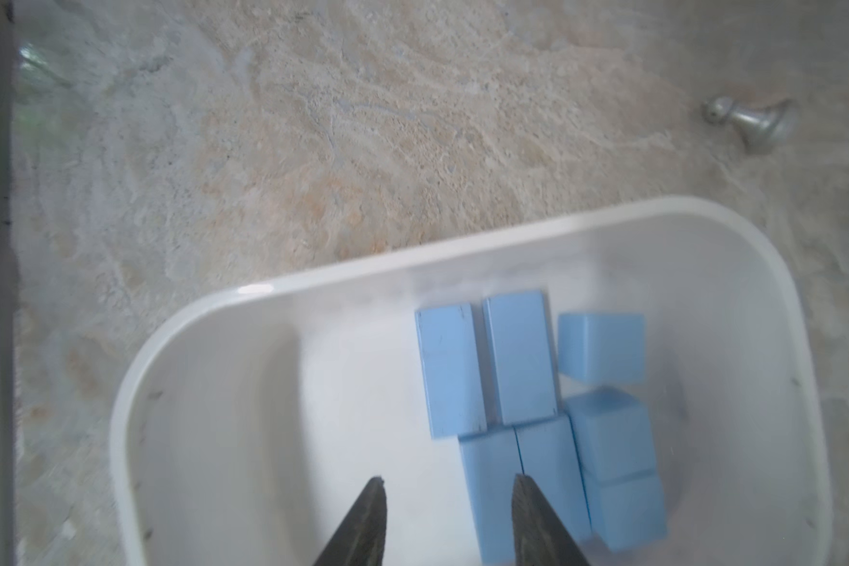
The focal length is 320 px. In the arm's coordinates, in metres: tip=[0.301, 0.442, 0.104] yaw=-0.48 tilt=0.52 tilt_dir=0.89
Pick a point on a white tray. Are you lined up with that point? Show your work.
White tray: pixel (271, 400)
Spot straight below the gripper: (435, 424)
Error right in the picture ~ -0.085 m
Error up in the picture ~ 0.008 m
Picture right, in the arm's axes = (cos(yaw), sin(yaw)) = (cos(-0.48), sin(-0.48)) = (0.887, -0.462)
Picture up, in the arm's axes = (-sin(yaw), cos(yaw)) = (0.462, 0.887)
Move = error right * picture right + error up * picture up = -0.085 * (0.887, -0.462) + 0.008 * (0.462, 0.887) = (-0.072, 0.046) m
Goal = tip + move = (0.301, 0.442) + (-0.072, 0.046) = (0.229, 0.488) m
Length of the move = sqrt((-0.072)**2 + 0.046**2) = 0.085 m
Lined up (within 0.02 m)? 0.085 >= 0.02, so no
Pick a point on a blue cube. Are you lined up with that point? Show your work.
Blue cube: pixel (602, 340)
Spot straight below the gripper: (435, 424)
Error right in the picture ~ 0.077 m
Error up in the picture ~ 0.039 m
Picture right, in the arm's axes = (cos(yaw), sin(yaw)) = (cos(-0.48), sin(-0.48)) = (0.887, -0.462)
Picture up, in the arm's axes = (-sin(yaw), cos(yaw)) = (0.462, 0.887)
Move = error right * picture right + error up * picture up = 0.077 * (0.887, -0.462) + 0.039 * (0.462, 0.887) = (0.086, -0.001) m
Goal = tip + move = (0.301, 0.442) + (0.086, -0.001) = (0.387, 0.441) m
Length of the move = sqrt(0.086**2 + (-0.001)**2) = 0.086 m
Lined up (within 0.02 m)? 0.086 >= 0.02, so no
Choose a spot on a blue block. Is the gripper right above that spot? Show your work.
Blue block: pixel (444, 323)
Spot straight below the gripper: (435, 424)
Error right in the picture ~ 0.005 m
Error up in the picture ~ 0.045 m
Picture right, in the arm's axes = (cos(yaw), sin(yaw)) = (cos(-0.48), sin(-0.48)) = (0.887, -0.462)
Picture up, in the arm's axes = (-sin(yaw), cos(yaw)) = (0.462, 0.887)
Move = error right * picture right + error up * picture up = 0.005 * (0.887, -0.462) + 0.045 * (0.462, 0.887) = (0.025, 0.038) m
Goal = tip + move = (0.301, 0.442) + (0.025, 0.038) = (0.326, 0.480) m
Length of the move = sqrt(0.025**2 + 0.038**2) = 0.045 m
Lined up (within 0.02 m)? 0.045 >= 0.02, so no
